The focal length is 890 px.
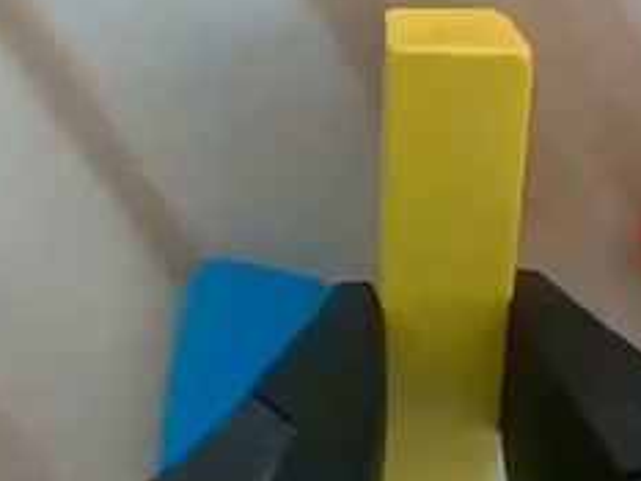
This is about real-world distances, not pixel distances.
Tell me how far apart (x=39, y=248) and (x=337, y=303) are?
65mm

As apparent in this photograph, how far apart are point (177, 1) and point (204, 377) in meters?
0.06

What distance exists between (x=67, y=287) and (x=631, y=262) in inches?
3.39

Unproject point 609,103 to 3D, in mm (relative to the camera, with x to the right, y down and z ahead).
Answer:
(37, -18, 114)

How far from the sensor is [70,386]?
15.3 cm

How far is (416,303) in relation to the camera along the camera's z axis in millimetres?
97

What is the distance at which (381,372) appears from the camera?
89mm

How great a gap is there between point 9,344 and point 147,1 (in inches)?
2.56

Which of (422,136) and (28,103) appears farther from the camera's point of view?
(28,103)

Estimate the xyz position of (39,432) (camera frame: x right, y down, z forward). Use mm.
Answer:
(-49, 33, 158)

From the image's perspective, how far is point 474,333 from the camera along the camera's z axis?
97mm

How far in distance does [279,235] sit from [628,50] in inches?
2.17

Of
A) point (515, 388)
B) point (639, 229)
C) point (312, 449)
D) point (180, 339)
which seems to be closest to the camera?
point (312, 449)

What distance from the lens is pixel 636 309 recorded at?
0.408ft

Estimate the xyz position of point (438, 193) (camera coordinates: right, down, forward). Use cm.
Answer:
(1.2, -0.5, 9.2)

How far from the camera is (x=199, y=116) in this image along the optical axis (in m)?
0.13

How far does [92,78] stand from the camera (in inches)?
5.09

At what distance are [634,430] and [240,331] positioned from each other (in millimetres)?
76

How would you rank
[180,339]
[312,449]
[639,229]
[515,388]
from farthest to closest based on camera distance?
[180,339] → [639,229] → [515,388] → [312,449]

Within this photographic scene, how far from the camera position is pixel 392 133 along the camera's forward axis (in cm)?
9.0

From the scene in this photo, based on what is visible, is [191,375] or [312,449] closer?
[312,449]

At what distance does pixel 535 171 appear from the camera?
12.0 cm

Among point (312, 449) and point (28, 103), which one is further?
point (28, 103)
